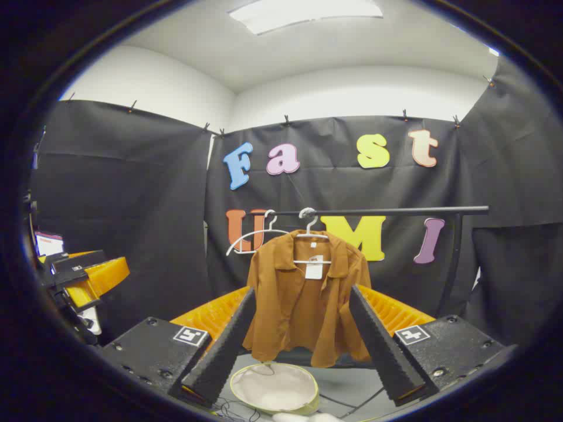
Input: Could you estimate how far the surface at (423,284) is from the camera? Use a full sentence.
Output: From where the picture was taken, the surface at (423,284) is about 751 mm away.
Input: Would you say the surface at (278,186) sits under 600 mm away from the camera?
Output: no
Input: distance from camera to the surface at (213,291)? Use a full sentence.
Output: The photo places the surface at (213,291) at a depth of 1197 mm.
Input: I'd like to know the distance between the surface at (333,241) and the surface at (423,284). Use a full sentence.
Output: Measured point to point, the surface at (333,241) and the surface at (423,284) are 738 mm apart.
